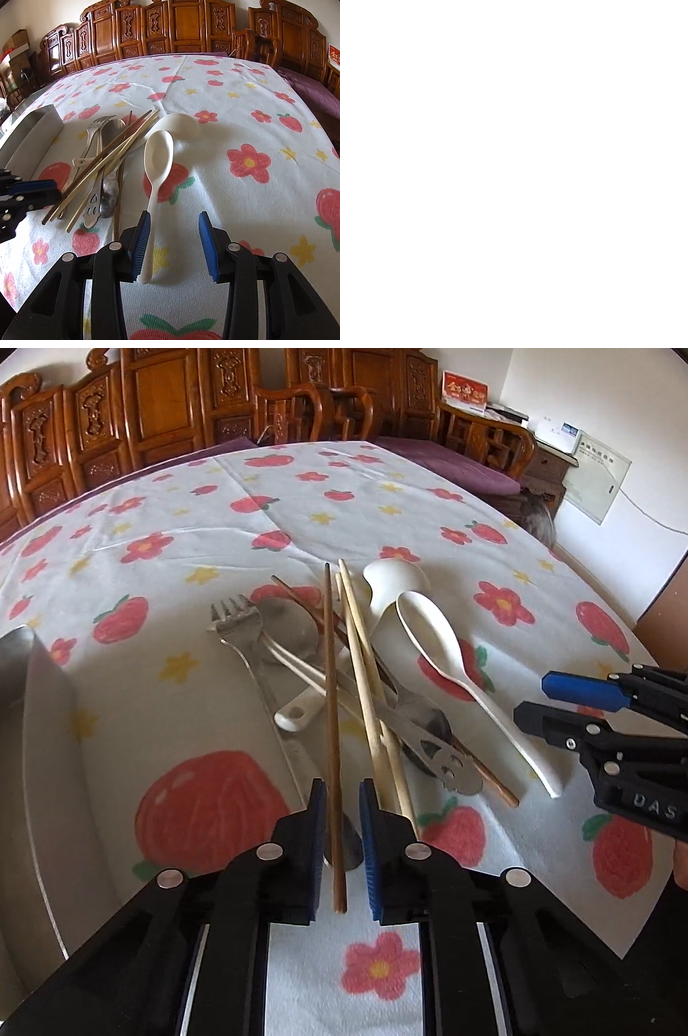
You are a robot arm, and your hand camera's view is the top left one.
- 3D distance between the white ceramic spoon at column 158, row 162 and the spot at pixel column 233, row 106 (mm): 171
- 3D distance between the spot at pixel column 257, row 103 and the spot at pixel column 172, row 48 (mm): 1074
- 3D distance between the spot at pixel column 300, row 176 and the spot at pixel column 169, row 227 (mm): 166
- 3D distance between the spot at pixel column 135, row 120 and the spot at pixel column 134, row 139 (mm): 64
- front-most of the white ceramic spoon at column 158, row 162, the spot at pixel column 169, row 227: spot at pixel column 169, row 227
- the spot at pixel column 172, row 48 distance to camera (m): 0.959
